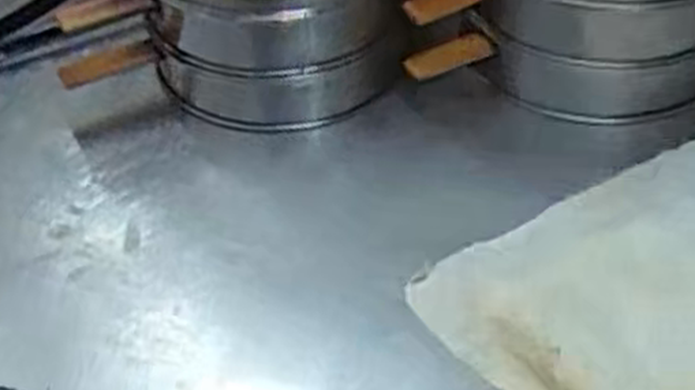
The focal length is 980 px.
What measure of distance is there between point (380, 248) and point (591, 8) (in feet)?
0.811

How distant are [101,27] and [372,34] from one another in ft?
0.870

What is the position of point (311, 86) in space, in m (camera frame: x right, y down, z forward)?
(-0.029, -0.090, 0.803)

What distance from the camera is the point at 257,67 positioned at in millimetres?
794

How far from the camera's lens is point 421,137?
832mm

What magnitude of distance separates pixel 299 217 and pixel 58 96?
24.3 cm

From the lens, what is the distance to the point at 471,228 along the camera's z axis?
0.750m

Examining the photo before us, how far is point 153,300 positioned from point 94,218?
0.108 metres

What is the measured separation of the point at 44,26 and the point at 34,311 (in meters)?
0.320

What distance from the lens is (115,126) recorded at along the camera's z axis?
2.741ft

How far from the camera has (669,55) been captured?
788 millimetres

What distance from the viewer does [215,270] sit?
0.732 metres

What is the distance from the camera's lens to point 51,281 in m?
0.735

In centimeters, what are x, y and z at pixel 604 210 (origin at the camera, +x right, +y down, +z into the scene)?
(18.9, 1.1, 72.3)

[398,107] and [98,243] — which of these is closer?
[98,243]

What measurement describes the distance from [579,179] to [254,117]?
273mm

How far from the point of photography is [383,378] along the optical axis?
2.107 ft

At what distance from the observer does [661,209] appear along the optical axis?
2.336ft

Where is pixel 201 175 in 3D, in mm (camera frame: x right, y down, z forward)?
(-120, -17, 802)
